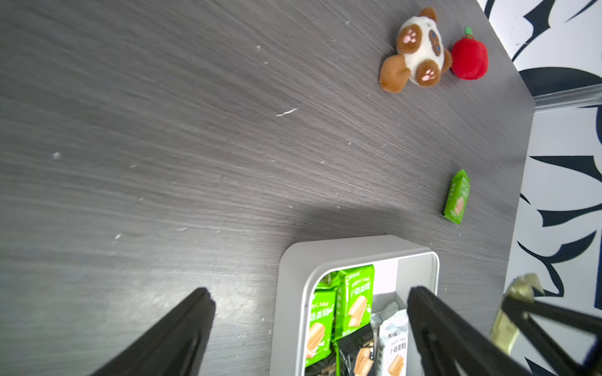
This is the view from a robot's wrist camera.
<question>Does a forward move of 50 centimeters take the gripper's fingertips past the plush toy at (421,61)? Answer yes or no.</question>
<answer>yes</answer>
<question>Toward which side of the photo does the red plush apple at (469,51) have to be moved to sit in line with the gripper?</question>
<answer>left</answer>
<question>In this wrist camera shot, should the storage box at (406,264) be moved to the right or to the left to line up with the gripper?</question>
<answer>left</answer>
<question>From the camera's view, does the plush toy at (421,61) sit left or right of the gripper?</question>
<answer>right</answer>
<question>In the image, should the storage box at (406,264) move up or down to reach the plush toy at (421,61)?</question>
<answer>up</answer>
<question>Does the gripper undershoot the storage box at (406,264) with its fingertips when it advances 20 centimeters in its pointing direction? Answer yes or no.</question>
<answer>no</answer>
